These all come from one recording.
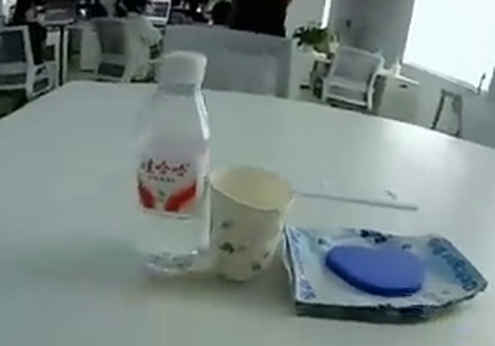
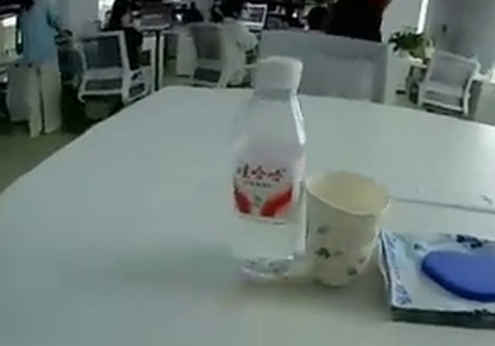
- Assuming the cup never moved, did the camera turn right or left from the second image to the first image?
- right
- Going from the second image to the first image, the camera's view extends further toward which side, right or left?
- right
